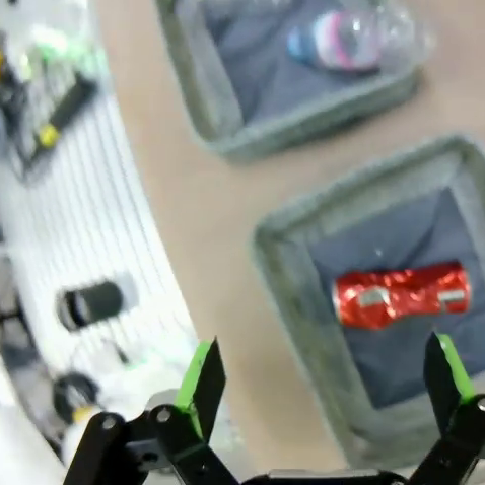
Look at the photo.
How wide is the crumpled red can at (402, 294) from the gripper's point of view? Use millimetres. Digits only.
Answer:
46
